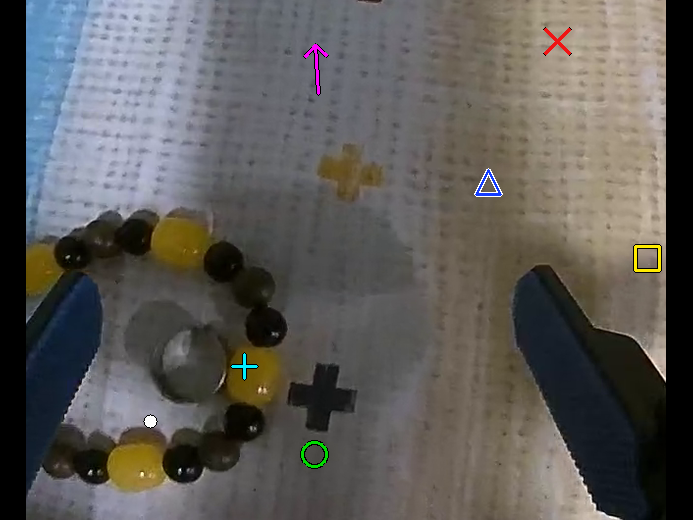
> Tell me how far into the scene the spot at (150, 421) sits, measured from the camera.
Approx. 139 mm
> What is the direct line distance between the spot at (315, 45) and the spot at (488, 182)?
Approx. 59 mm
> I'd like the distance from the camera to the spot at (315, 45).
Approx. 156 mm
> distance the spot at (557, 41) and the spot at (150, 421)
Approx. 147 mm
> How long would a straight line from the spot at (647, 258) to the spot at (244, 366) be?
Approx. 104 mm
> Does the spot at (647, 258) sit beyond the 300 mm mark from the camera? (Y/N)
N
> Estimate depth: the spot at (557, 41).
Approx. 154 mm
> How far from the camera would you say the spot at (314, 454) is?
Approx. 137 mm
